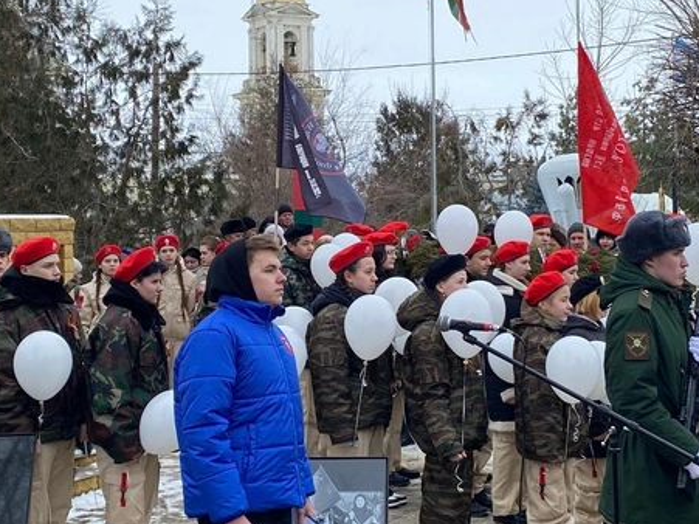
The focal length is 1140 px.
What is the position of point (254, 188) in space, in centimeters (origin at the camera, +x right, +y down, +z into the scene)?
(-278, -217, 3360)

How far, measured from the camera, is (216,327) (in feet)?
13.8

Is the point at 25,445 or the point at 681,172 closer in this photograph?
the point at 25,445

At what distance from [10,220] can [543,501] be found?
5.26 m

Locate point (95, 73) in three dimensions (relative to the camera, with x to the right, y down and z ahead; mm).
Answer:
(-3698, -2740, 16593)

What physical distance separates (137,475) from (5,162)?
10.1m

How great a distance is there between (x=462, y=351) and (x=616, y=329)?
143cm

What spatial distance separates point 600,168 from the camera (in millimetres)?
11396

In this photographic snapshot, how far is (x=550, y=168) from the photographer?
17037 mm

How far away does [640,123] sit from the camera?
811 inches

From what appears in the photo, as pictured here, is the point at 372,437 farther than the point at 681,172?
No

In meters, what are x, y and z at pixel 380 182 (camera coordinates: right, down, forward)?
(1.03, -2.65, 37.93)

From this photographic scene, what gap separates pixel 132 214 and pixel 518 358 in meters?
10.6

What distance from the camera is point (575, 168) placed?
1676cm

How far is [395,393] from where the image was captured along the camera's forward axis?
832 centimetres

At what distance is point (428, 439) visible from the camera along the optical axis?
20.3 feet

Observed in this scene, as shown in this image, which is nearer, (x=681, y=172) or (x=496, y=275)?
(x=496, y=275)

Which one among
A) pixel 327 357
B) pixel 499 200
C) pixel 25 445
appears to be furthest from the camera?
pixel 499 200

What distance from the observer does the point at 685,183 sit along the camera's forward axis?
18.8 m

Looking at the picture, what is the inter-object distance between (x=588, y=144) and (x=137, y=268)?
6.48 m

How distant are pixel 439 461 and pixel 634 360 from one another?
71.8 inches

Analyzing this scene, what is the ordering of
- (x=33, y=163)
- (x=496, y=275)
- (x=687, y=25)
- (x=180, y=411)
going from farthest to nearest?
(x=687, y=25) > (x=33, y=163) > (x=496, y=275) > (x=180, y=411)

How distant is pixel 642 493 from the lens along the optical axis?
189 inches
